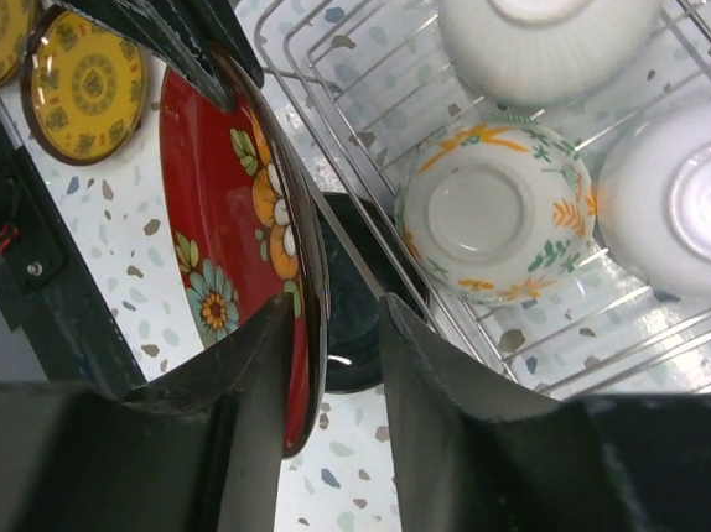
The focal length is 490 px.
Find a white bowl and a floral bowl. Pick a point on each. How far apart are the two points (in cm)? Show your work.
White bowl: at (545, 17), depth: about 23.0 cm
Floral bowl: at (496, 203), depth: about 25.8 cm
Offset across the image: about 8.8 cm
Depth offset = 25.8 - 23.0 = 2.8 cm
Straight-line distance = sqrt(offset across the image^2 + depth offset^2) = sqrt(8.8^2 + 2.8^2) = 9.2 cm
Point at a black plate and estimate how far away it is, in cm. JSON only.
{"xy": [352, 364], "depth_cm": 36.8}
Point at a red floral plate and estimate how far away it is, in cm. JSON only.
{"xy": [239, 228], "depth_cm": 19.9}
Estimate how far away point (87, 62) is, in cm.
44.6
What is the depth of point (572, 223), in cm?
25.7
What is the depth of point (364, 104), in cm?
35.8
